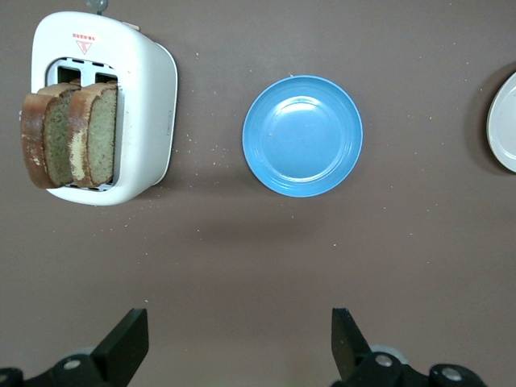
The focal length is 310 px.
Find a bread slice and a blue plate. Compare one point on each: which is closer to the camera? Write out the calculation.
Bread slice: at (45, 108), depth ≈ 29.6 cm
Blue plate: at (301, 136), depth ≈ 53.2 cm
Depths: 29.6 < 53.2
Answer: bread slice
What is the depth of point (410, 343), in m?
0.656
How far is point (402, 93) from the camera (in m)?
0.526
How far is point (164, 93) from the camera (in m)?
0.435
